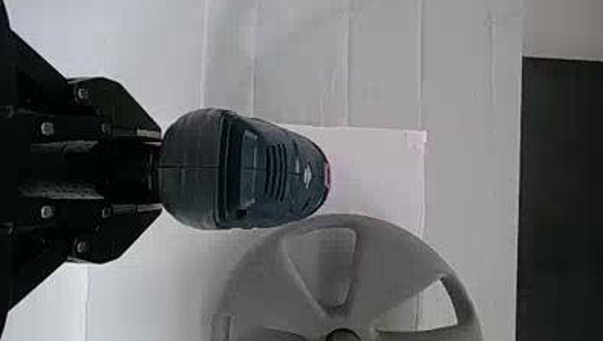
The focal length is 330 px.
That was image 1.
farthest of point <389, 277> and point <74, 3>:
point <74, 3>
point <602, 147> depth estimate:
113.8 cm
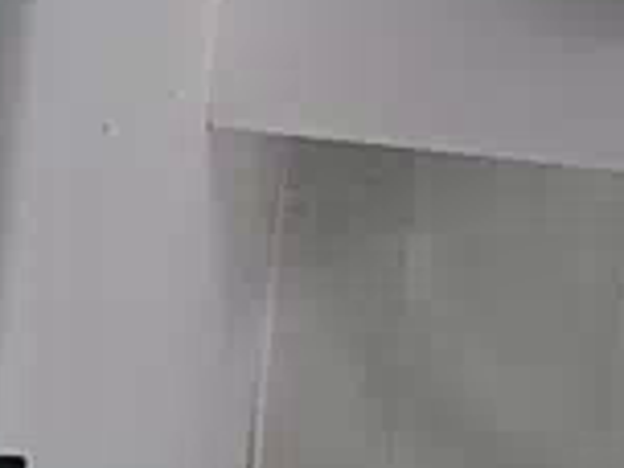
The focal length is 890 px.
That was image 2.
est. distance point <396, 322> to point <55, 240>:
86.8 cm
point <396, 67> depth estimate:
50.9 cm
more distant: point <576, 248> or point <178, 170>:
point <576, 248>
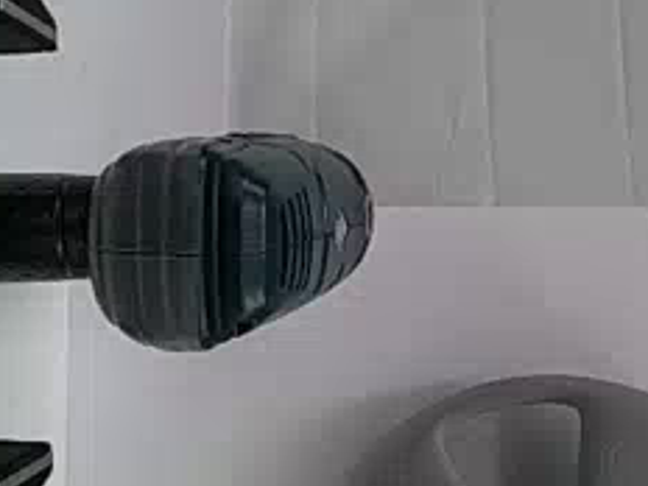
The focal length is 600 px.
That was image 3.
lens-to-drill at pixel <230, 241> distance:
11.1 cm
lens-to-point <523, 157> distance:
98.9 cm
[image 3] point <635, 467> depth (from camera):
31.4 cm
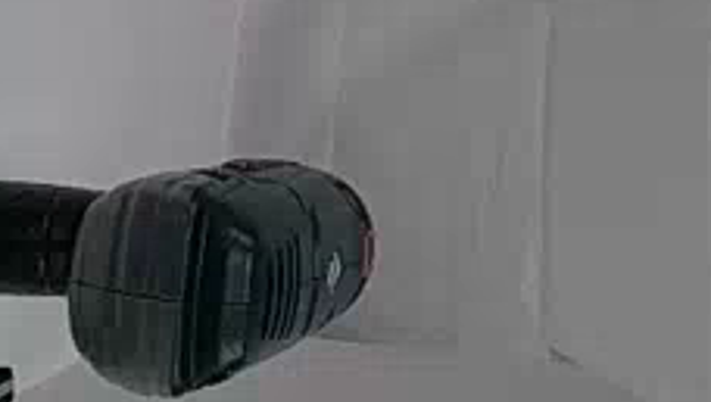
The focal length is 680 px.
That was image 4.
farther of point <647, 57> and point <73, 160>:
point <647, 57>
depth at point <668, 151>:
93.9 cm
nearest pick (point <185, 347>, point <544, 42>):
point <185, 347>
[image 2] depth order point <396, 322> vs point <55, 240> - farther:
point <396, 322>
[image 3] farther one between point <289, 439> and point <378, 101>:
point <378, 101>
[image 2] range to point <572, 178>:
109.4 cm
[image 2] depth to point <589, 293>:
110.8 cm
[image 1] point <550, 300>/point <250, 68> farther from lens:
point <550, 300>
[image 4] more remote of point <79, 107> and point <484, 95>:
point <484, 95>
